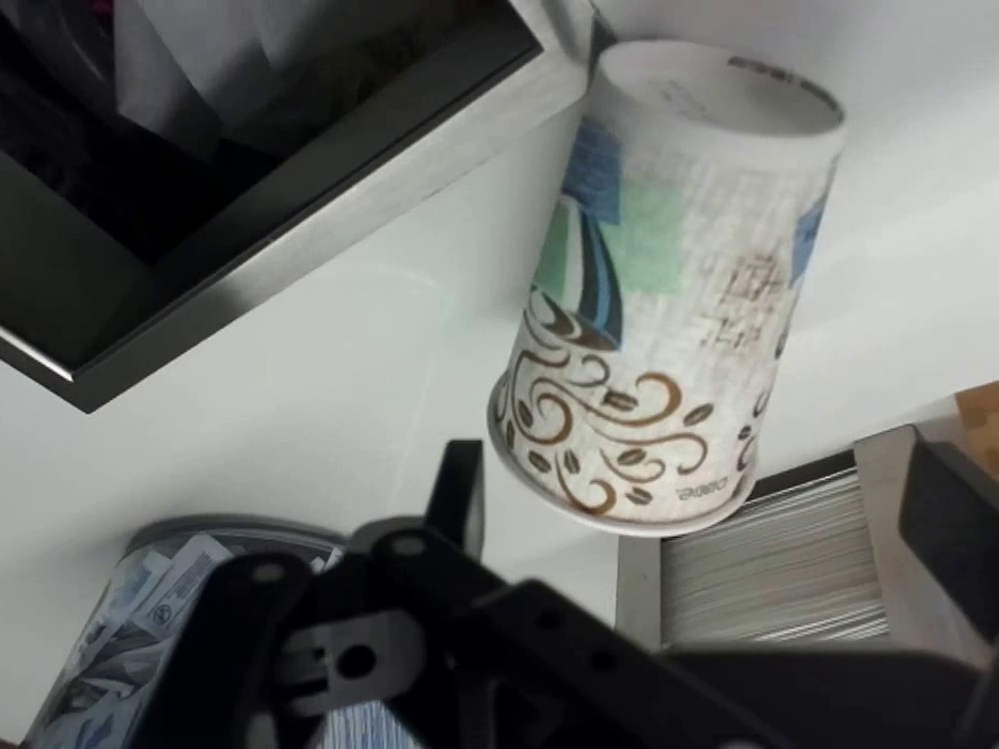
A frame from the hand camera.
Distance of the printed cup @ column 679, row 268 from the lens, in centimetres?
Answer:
about 17.4 centimetres
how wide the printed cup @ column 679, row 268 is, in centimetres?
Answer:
about 6.4 centimetres
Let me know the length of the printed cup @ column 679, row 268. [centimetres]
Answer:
about 12.6 centimetres
